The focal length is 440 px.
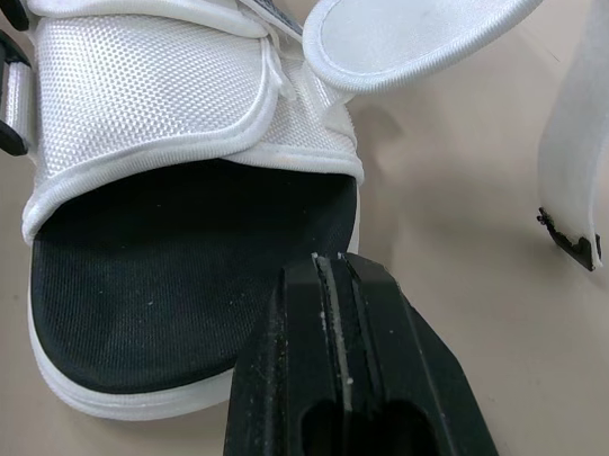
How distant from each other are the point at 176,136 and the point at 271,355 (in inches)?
2.31

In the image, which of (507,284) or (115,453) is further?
(507,284)

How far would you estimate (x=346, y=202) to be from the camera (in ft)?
0.419

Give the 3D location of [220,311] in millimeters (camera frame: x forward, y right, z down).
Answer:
(99, -19, 19)

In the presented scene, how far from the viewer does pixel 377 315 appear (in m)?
0.066

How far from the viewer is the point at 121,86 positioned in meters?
0.107

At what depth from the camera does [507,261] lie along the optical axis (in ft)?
0.469

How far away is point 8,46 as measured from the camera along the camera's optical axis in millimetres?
120

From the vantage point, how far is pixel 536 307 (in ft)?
0.436

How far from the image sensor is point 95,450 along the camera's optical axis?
96mm

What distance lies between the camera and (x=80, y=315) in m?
0.099

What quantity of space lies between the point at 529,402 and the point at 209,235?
9.2 cm

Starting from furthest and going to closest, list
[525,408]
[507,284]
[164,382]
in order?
[507,284] > [525,408] > [164,382]

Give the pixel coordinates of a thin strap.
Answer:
[583, 121]

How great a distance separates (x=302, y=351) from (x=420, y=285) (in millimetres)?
80

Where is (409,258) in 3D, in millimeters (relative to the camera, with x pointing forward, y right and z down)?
(140, 33, 10)

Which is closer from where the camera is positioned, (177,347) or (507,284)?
(177,347)

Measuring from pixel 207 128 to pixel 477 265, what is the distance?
9.3 cm
